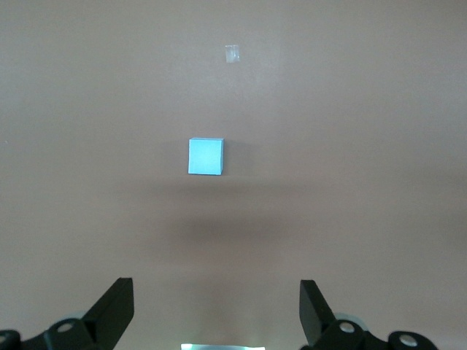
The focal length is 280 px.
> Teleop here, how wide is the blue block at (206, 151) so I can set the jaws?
About 6.0 cm
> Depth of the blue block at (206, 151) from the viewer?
About 50.6 cm
